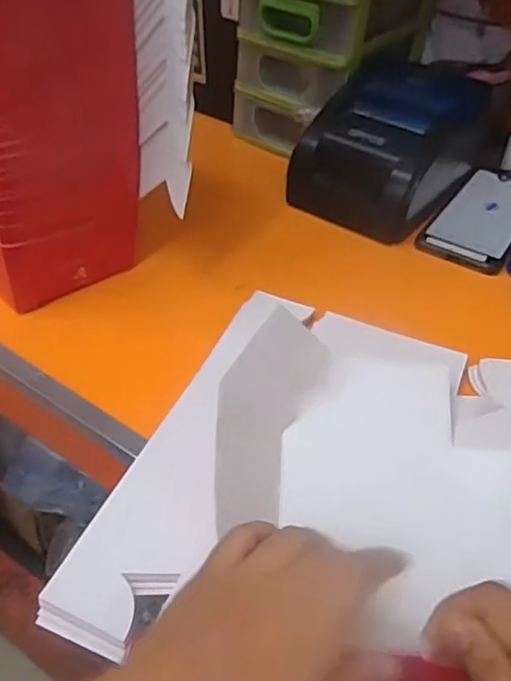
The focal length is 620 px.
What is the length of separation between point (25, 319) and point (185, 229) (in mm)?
181

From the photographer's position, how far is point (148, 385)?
0.484m

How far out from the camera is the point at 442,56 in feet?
2.487

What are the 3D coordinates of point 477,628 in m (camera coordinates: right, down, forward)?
(0.082, 0.107, 0.227)

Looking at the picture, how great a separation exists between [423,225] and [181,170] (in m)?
0.261

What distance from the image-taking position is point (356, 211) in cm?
59.7

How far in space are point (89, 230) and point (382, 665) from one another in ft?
1.201

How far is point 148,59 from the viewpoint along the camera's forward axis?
44.3 centimetres

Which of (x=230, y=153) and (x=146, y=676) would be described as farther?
(x=230, y=153)

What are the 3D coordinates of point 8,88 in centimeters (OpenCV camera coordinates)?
(-15.1, -15.4, 38.6)

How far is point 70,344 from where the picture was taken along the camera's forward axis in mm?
482

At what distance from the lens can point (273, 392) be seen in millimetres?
399

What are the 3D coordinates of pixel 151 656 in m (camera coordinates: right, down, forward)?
(-0.040, 0.123, 0.233)

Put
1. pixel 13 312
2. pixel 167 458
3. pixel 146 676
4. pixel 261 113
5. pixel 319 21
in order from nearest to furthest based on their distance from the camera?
pixel 146 676 < pixel 167 458 < pixel 13 312 < pixel 319 21 < pixel 261 113

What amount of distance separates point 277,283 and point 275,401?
16.5 cm

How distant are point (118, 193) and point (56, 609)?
0.305 m

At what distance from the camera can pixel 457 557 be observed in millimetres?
400

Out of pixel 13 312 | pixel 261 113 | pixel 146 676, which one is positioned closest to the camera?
pixel 146 676

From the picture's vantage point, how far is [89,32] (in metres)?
0.416

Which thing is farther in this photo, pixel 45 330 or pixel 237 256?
pixel 237 256

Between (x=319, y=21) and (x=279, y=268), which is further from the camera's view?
(x=319, y=21)

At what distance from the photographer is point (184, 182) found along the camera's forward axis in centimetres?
45.5

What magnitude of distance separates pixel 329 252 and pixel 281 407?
0.728 ft
